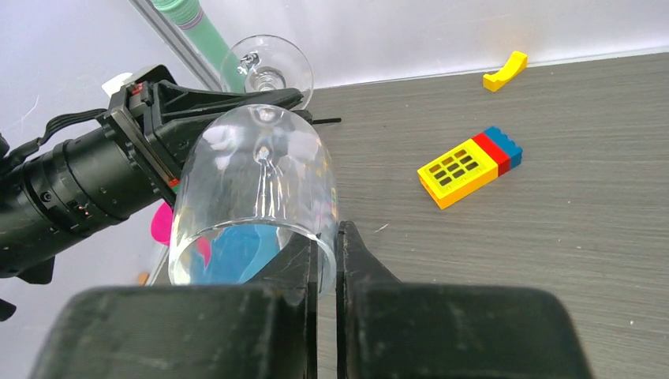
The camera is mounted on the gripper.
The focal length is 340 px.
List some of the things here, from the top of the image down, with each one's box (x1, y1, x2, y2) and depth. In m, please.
1. yellow curved toy block: [483, 51, 528, 92]; 0.578 m
2. yellow toy brick block: [417, 139, 498, 209]; 0.494 m

